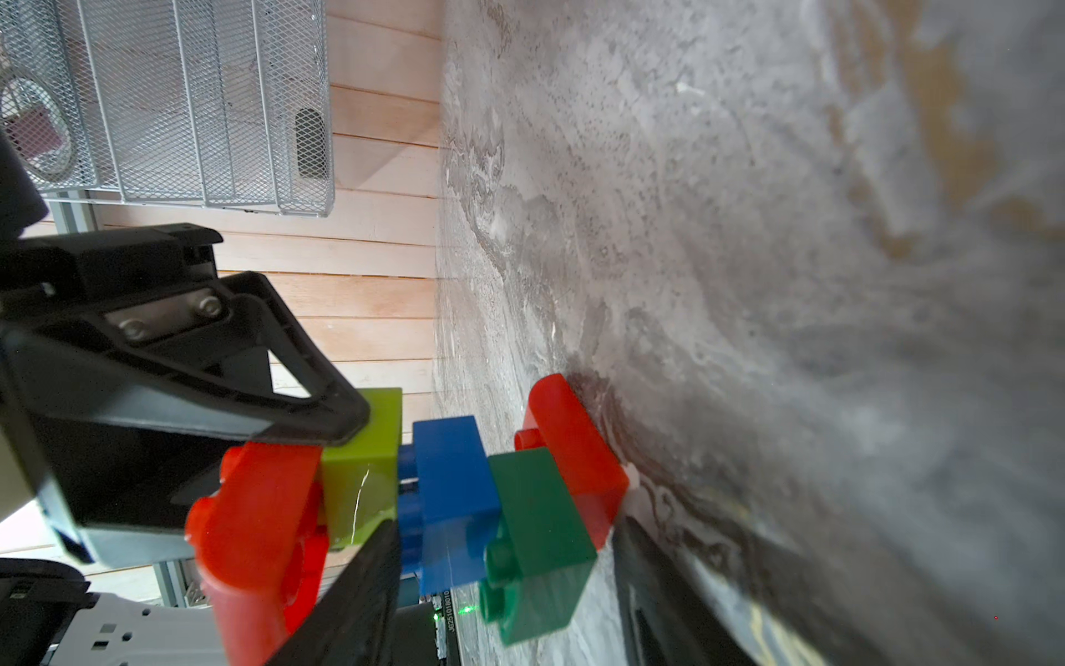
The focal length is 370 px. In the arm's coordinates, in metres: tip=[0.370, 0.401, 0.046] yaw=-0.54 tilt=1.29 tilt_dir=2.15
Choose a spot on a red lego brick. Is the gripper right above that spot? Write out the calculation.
Red lego brick: at (559, 426)
Spot straight below the gripper: (514, 540)
Error right in the image ≈ -0.018 m (as if seen from straight overhead; perspective puts the point's pixel right of the landing spot)
Error up in the image ≈ 0.021 m
Image right, in the arm's axes = (cos(yaw), sin(yaw)) = (cos(-0.54), sin(-0.54)) = (0.858, -0.514)
Image up, in the arm's axes = (-sin(yaw), cos(yaw)) = (0.514, 0.858)
Move = error right * image right + error up * image up = -0.018 * (0.858, -0.514) + 0.021 * (0.514, 0.858) = (-0.005, 0.027) m
Goal = tip + move = (0.370, 0.401) + (-0.005, 0.027) = (0.365, 0.428) m
Distance to move = sqrt((-0.005)^2 + 0.027^2) = 0.027 m
Lined up (within 0.02 m)? 0.027 >= 0.02, so no
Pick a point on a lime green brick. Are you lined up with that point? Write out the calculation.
Lime green brick: at (360, 484)
Spot straight below the gripper: (514, 540)
Error right in the image ≈ -0.012 m
Error up in the image ≈ 0.013 m
Image right, in the arm's axes = (cos(yaw), sin(yaw)) = (cos(-0.54), sin(-0.54)) = (0.858, -0.514)
Image up, in the arm's axes = (-sin(yaw), cos(yaw)) = (0.514, 0.858)
Move = error right * image right + error up * image up = -0.012 * (0.858, -0.514) + 0.013 * (0.514, 0.858) = (-0.004, 0.017) m
Goal = tip + move = (0.370, 0.401) + (-0.004, 0.017) = (0.366, 0.418) m
Distance to move = sqrt((-0.004)^2 + 0.017^2) = 0.017 m
Lined up (within 0.02 m)? 0.017 < 0.02, so yes
